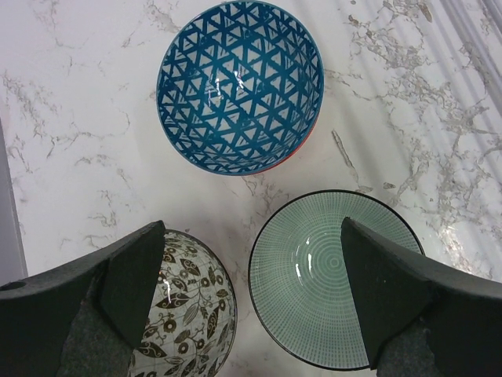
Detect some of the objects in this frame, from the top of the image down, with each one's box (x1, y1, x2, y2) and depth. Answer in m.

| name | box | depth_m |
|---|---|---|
| blue patterned bowl | [157, 2, 323, 175] | 0.254 |
| green striped bowl | [249, 190, 423, 370] | 0.235 |
| white floral bowl | [129, 230, 237, 377] | 0.260 |

